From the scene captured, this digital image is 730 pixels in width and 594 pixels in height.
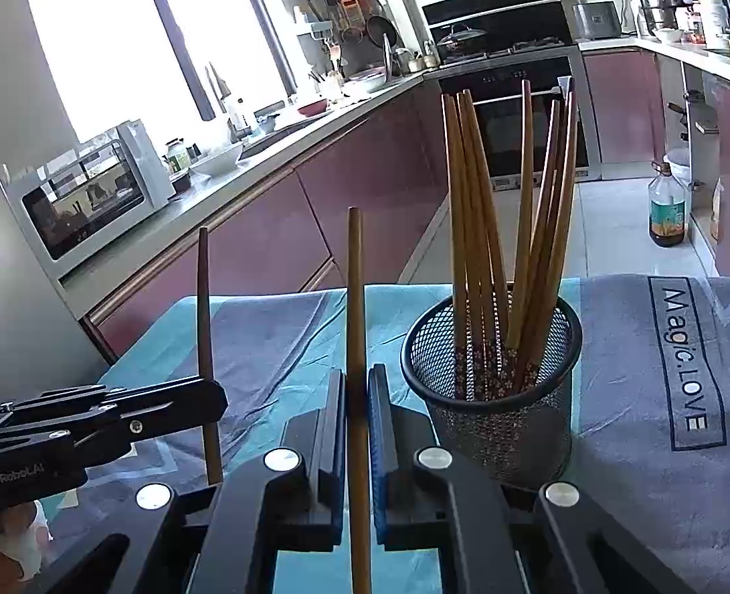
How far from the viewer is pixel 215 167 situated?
106.2cm

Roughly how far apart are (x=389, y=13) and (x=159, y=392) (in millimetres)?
2795

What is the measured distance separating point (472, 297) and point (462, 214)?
0.139 ft

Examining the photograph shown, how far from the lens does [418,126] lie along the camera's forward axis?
196.2cm

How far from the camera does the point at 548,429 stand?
0.547 ft

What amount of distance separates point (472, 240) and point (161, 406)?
0.527ft

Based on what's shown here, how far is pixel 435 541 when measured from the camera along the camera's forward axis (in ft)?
0.209

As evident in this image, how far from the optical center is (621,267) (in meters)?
1.326

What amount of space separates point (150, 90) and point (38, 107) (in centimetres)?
56.5

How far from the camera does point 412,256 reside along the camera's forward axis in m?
1.780

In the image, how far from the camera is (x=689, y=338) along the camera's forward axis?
220 millimetres

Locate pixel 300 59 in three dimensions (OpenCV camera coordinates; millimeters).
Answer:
(-349, -1304, 1976)

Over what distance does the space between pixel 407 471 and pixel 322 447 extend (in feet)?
0.059

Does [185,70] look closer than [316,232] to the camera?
No

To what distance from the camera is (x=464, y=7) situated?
1948 mm

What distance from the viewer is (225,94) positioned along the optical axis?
1.228 metres

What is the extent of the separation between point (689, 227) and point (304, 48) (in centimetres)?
208.5

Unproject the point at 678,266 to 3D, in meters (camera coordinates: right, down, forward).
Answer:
(1.159, -0.096, 1.187)

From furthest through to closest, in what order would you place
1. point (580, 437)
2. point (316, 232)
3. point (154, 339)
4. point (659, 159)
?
point (659, 159) > point (316, 232) > point (154, 339) > point (580, 437)

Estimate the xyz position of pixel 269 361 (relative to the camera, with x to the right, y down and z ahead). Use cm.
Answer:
(-8.8, 6.0, 36.9)

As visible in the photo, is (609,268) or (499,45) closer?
(609,268)

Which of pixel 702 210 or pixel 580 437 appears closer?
pixel 580 437

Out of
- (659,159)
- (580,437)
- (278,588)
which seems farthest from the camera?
(659,159)
